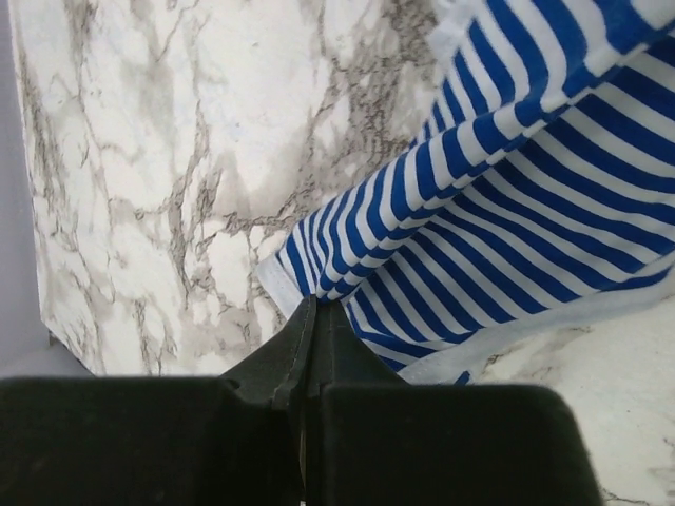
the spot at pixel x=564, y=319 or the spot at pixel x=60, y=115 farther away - The spot at pixel x=60, y=115.
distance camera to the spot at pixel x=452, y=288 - 17.6 cm.
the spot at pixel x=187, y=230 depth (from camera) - 29.0 cm.
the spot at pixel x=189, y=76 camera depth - 24.1 cm.
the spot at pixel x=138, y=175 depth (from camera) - 29.8 cm.
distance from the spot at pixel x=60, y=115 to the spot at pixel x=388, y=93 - 28.5 cm.
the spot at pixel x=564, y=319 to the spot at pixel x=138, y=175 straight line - 28.5 cm.
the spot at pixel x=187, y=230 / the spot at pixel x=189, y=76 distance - 10.2 cm.
